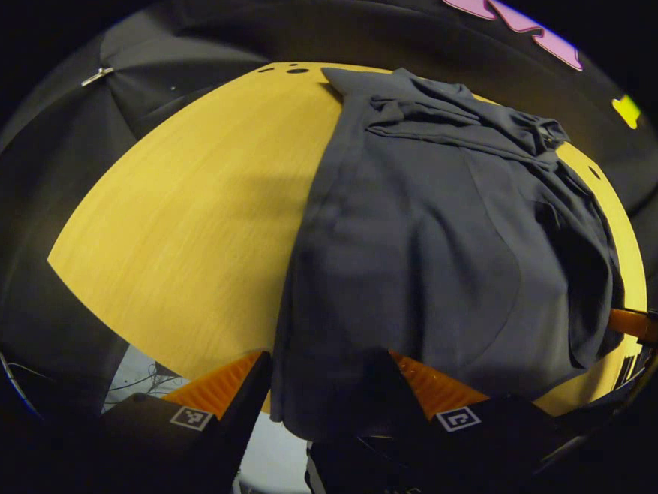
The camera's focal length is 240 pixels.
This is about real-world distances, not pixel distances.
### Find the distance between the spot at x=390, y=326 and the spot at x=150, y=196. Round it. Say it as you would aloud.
Twenty-eight centimetres

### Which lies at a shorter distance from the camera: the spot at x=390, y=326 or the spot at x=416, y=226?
The spot at x=390, y=326

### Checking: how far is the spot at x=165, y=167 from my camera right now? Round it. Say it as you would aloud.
Twenty-three centimetres

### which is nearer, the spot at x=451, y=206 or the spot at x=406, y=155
The spot at x=451, y=206

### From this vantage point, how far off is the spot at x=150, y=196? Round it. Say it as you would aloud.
Twenty-one centimetres

